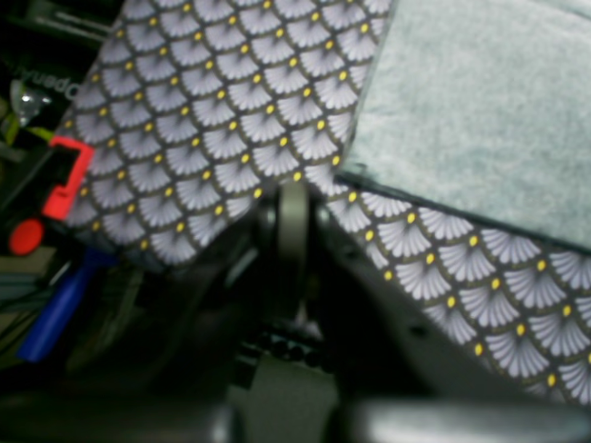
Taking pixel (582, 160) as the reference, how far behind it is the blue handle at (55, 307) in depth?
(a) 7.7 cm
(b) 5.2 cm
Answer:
b
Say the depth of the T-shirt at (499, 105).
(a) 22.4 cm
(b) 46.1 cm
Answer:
a
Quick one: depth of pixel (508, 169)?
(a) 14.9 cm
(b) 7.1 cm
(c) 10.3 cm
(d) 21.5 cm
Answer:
d
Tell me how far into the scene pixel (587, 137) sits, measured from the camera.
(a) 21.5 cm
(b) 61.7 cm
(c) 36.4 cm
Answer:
a
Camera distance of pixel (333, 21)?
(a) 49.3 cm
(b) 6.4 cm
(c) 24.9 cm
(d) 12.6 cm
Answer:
c
